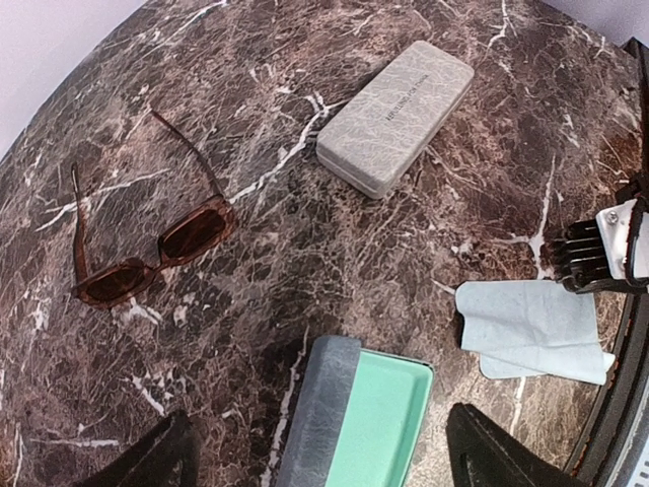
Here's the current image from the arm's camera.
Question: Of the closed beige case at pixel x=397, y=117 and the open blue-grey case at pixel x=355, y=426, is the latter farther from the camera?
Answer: no

